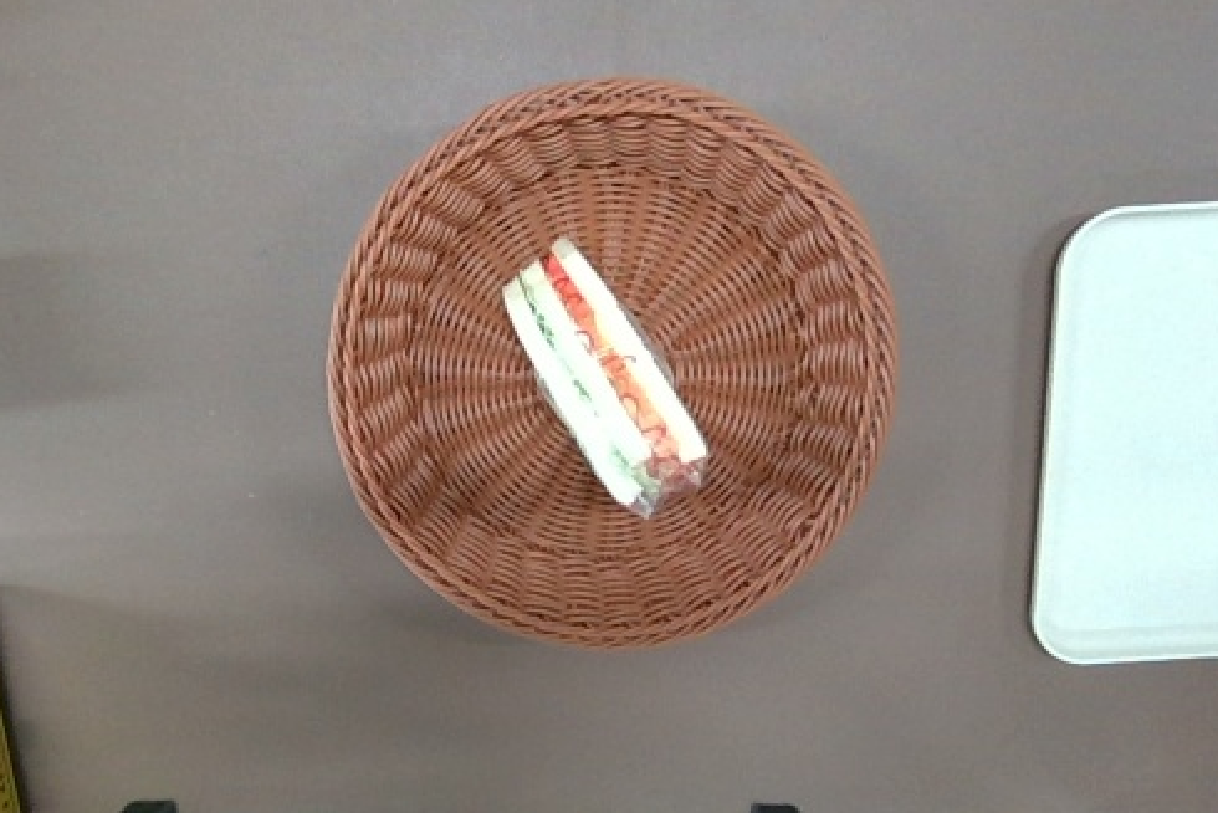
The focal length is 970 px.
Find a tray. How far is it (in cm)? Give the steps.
Pixel: (1186, 496)
Edge pixels: (1183, 205), (1183, 657)
Span in the image = 657 - 205 = 452 px
Real span ≈ 26.7 cm
Depth = focal length · real span / span in the image = 970 · 26.7 / 452 = 57.3 cm
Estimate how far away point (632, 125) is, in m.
0.47
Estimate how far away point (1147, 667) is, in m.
0.59
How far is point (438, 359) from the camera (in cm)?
53.9
